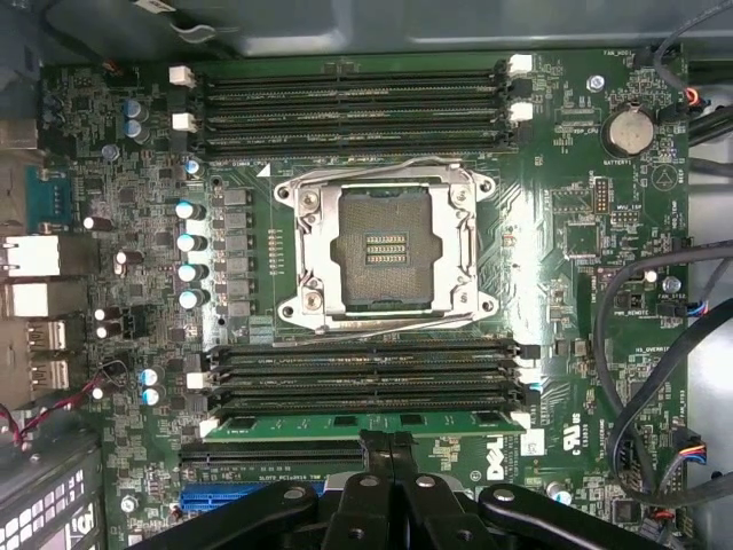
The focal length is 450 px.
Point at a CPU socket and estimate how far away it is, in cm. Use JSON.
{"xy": [385, 234], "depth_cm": 21.1}
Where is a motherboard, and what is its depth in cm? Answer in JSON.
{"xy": [349, 245], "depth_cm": 21.1}
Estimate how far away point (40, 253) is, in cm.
18.7
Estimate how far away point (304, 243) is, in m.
0.211
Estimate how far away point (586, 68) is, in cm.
20.9
